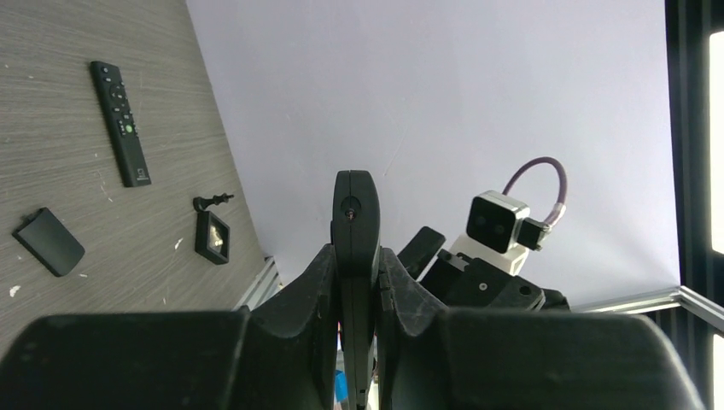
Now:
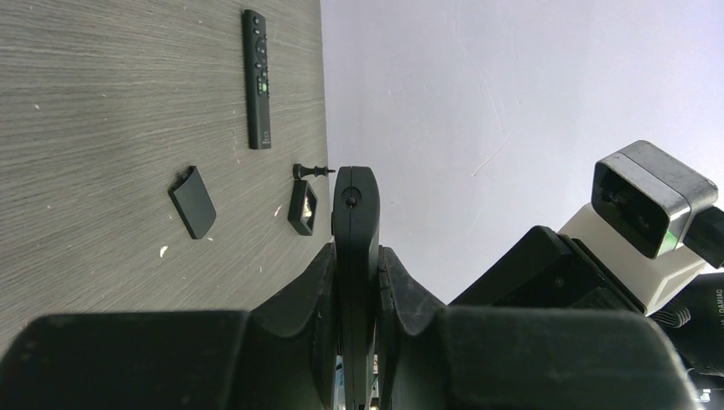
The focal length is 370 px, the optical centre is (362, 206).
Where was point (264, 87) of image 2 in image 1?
[128, 128]
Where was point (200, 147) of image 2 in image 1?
[52, 190]
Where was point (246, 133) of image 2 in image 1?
[117, 173]
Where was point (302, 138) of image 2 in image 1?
[201, 173]
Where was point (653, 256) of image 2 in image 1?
moved
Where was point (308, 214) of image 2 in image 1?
[219, 243]
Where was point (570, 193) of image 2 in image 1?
[475, 170]
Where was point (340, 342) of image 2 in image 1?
moved
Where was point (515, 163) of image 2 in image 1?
[417, 154]
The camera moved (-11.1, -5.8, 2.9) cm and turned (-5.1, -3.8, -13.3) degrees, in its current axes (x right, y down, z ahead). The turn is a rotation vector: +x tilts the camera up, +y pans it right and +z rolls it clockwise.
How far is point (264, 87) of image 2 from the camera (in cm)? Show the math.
Same point in image 1: (128, 128)
Lens distortion: small
With the camera's turn undone = (128, 128) rotated by (5.1, 3.8, 13.3) degrees = (182, 48)
Parallax in x = 182 - 264 = -82 px
Pixels from centre = 182 - 362 = -180 px
Depth = (focal length * move right - pixels from centre * move ahead) / parallax = (370 * (-11.1) - (-180) * 2.9) / (-82) = (-4107 - (-522)) / (-82) = -3585 / (-82) = 43.7 cm
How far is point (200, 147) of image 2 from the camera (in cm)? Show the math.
Same point in image 1: (52, 190)
Lens distortion: small
With the camera's turn undone = (52, 190) rotated by (5.1, 3.8, 13.3) degrees = (102, 93)
Parallax in x = 102 - 200 = -98 px
Pixels from centre = 102 - 362 = -260 px
Depth = (focal length * move right - pixels from centre * move ahead) / parallax = (370 * (-11.1) - (-260) * 2.9) / (-98) = (-4107 - (-754)) / (-98) = -3353 / (-98) = 34.2 cm
